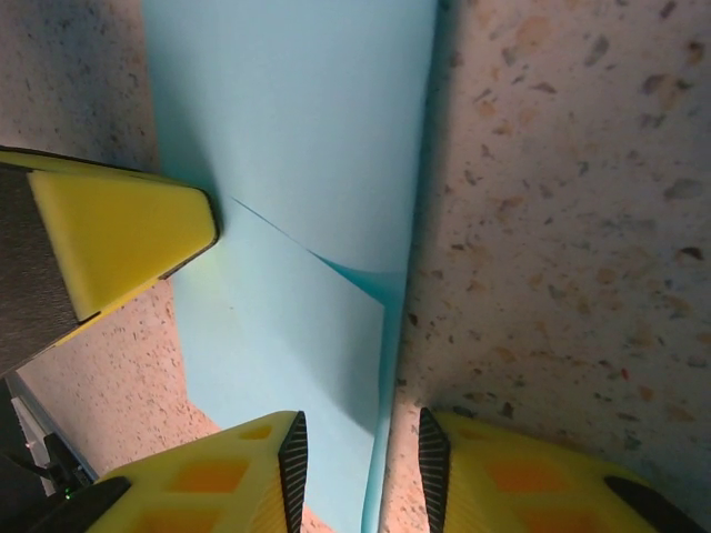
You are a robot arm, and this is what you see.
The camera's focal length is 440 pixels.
Input: Which direction, left or right, aligns the end effector with the light-blue paper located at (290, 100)?
Output: left
Input: by how far is the light-blue paper above or below the gripper axis in the wrist cam image
I need it in millimetres. Just the number. Count down as positive.
Output: -64
Input: From this vantage point, how far off is the light-blue paper (millimetres)? Just the number.
Output: 93
